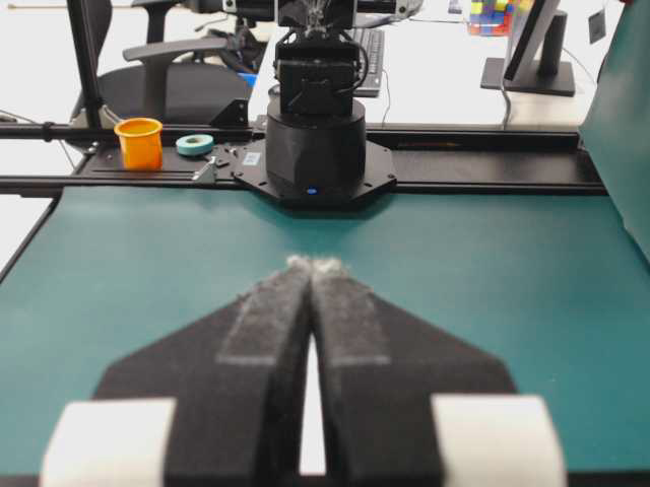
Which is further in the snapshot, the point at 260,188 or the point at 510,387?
the point at 260,188

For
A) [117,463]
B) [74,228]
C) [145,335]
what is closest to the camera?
[117,463]

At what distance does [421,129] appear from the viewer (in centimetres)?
94.2

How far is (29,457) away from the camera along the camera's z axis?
1.509ft

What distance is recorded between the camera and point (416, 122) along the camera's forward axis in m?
1.00

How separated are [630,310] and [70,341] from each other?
1.653 feet

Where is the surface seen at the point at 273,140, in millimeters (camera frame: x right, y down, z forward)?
(-53, -127, 746)

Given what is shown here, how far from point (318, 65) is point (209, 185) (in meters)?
0.23

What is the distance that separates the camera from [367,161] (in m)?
0.82

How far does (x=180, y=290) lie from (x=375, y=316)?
54.0cm

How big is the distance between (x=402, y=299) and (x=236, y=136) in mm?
418

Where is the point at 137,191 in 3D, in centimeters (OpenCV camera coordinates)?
(-22.3, -7.5, 80.4)

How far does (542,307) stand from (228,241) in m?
0.33

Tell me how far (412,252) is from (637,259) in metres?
0.24

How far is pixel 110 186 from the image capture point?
813 mm

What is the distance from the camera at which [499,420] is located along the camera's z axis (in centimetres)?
7.7

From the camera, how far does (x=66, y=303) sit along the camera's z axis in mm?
606

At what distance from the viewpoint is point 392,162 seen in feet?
2.72

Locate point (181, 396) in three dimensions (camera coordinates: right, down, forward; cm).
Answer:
(-1.7, 1.7, 7.9)

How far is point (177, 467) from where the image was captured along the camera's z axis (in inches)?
2.98

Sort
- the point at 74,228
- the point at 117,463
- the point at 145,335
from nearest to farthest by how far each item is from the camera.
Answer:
the point at 117,463 → the point at 145,335 → the point at 74,228

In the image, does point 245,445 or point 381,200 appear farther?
point 381,200

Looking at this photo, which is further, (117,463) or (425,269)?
(425,269)
